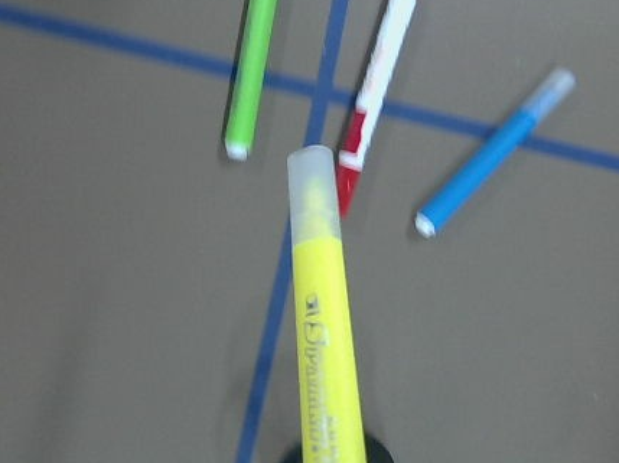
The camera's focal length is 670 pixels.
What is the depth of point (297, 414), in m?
0.406
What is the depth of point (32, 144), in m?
0.376
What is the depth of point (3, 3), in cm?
37.1
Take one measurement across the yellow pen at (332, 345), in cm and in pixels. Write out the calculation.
Physical size ≈ 1.5 cm
Edge pixels: (298, 349), (353, 343)
Size in the image = √((353 - 298)² + (349 - 343)²) = 55 px
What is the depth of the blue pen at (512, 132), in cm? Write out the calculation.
Physical size ≈ 14.1 cm
Edge pixels: (419, 231), (570, 72)
Size in the image = √((570 - 419)² + (231 - 72)²) = 219 px
Distance from the camera = focal length × physical size / size in the image = 670 × 14.1 / 219 = 43.1 cm
